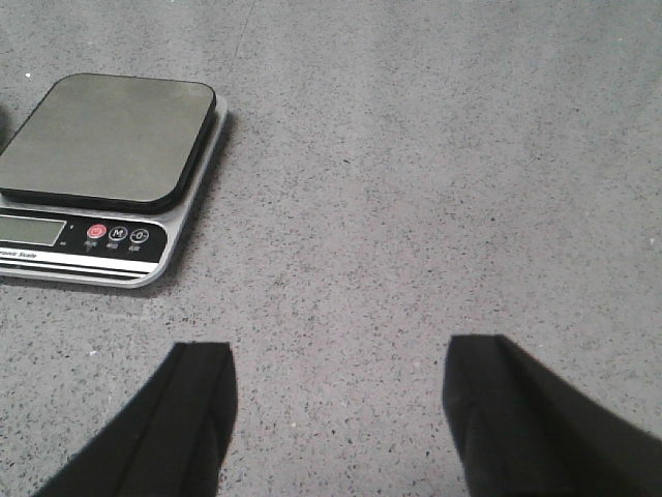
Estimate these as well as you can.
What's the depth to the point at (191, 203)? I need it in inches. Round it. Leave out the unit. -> 14
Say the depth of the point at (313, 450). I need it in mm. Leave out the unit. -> 274
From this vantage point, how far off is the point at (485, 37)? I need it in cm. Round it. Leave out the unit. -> 56
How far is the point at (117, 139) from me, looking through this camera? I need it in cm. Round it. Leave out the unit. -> 38
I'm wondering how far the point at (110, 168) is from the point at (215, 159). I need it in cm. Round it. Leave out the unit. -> 9
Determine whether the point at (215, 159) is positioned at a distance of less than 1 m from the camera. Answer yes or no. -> Yes.
